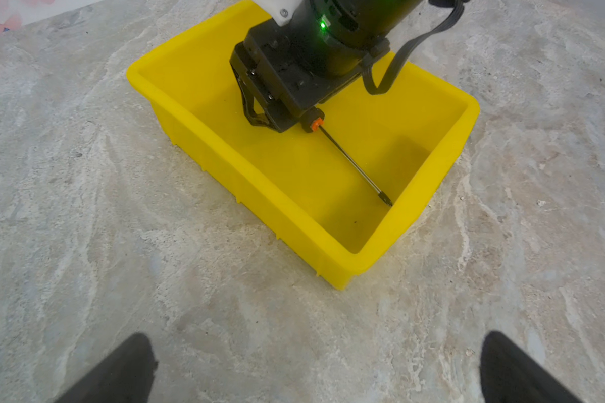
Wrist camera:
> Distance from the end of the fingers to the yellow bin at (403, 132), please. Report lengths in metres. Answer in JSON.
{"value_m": 0.272}
